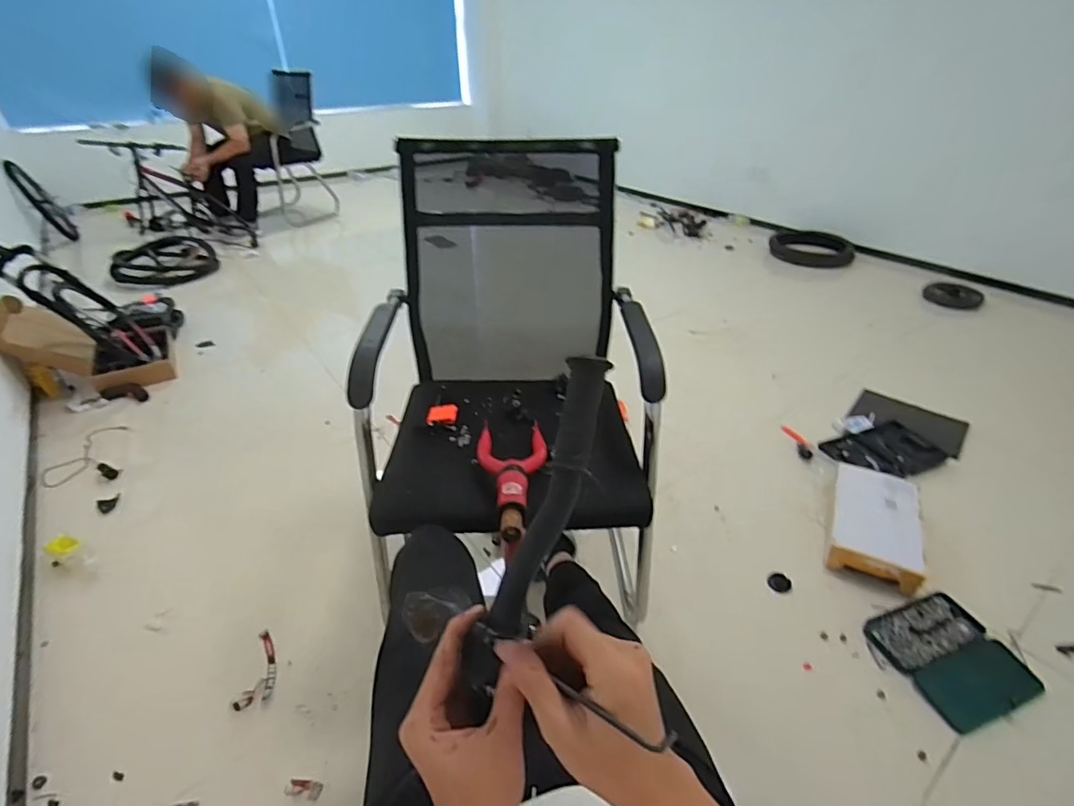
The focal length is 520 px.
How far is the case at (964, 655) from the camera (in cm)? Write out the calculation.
Endpoints: (900, 604), (1007, 715)
Real size ≈ 33.4 cm
Size in pixels = √((1007 - 900)² + (715 - 604)²) = 154 px
Depth = focal length · real size / size in pixels = 520 · 33.4 / 154 = 112.8 cm
